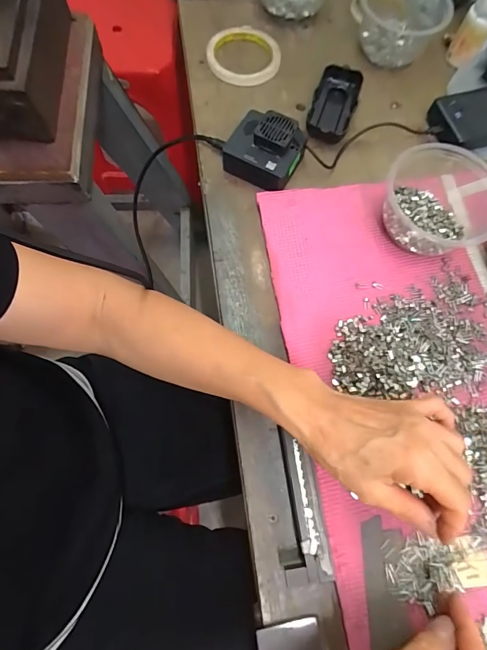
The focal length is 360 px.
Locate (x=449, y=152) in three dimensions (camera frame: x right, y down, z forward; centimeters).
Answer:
(21.0, -17.6, 36.4)

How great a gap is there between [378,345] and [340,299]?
60 millimetres

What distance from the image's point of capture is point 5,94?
0.405 m

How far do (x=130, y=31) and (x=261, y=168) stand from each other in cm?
70.0

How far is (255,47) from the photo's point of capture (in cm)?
49.4

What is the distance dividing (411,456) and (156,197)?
36.43 inches

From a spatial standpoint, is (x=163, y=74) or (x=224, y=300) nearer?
(x=224, y=300)

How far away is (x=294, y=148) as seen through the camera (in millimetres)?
401

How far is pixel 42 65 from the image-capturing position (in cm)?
44.9

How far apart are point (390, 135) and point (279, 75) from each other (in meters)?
0.169

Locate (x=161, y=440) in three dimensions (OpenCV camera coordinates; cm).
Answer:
(-12.5, 17.6, 56.5)

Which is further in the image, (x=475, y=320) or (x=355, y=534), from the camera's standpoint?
(x=475, y=320)

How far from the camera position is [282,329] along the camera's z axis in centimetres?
37.1

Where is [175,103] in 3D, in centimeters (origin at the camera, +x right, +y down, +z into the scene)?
(-15.2, -49.5, 80.3)

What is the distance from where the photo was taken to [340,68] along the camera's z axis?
1.480 ft

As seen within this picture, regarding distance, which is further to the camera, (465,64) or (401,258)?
(465,64)

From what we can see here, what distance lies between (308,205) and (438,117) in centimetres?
21.9

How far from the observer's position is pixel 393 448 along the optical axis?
0.238 metres

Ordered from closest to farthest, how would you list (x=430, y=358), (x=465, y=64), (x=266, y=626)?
1. (x=266, y=626)
2. (x=430, y=358)
3. (x=465, y=64)

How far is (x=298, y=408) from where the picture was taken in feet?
0.873

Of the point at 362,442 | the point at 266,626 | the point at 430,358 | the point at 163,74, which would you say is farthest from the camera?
the point at 163,74

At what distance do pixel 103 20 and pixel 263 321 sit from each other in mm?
926

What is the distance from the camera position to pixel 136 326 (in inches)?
12.05
